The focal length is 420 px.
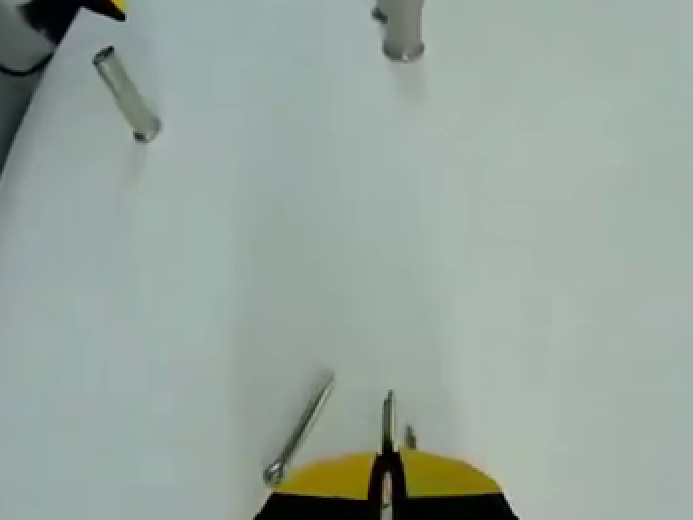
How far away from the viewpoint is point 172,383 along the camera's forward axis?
0.528 ft

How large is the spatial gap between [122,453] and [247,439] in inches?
2.40

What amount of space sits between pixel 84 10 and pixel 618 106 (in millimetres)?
483

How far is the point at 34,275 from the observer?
0.620 feet

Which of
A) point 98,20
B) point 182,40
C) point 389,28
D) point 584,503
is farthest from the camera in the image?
point 98,20

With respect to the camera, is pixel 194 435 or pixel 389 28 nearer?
pixel 194 435

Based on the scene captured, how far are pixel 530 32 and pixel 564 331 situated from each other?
0.676 feet

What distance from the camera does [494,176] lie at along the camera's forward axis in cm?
18.9

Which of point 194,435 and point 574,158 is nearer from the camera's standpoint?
point 194,435

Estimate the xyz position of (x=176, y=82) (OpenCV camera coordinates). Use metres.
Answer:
(-0.111, -0.114, 0.237)

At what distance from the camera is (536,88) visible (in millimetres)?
213

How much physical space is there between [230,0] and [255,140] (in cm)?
16.2

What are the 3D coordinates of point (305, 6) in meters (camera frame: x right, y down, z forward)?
(-0.032, -0.181, 0.260)

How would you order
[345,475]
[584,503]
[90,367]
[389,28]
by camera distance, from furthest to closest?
[389,28], [90,367], [584,503], [345,475]

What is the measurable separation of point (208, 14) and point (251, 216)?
0.196 m

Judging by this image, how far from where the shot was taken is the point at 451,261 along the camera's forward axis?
0.569 feet

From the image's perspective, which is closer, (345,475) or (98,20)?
(345,475)

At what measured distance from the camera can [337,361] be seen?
0.160 metres

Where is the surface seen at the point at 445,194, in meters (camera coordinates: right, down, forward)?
(0.045, -0.030, 0.187)

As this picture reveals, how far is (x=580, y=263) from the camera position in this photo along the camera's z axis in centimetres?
16.8

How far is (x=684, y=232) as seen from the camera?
0.169 meters

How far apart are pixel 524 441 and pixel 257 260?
0.134m

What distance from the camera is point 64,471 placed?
0.477 feet
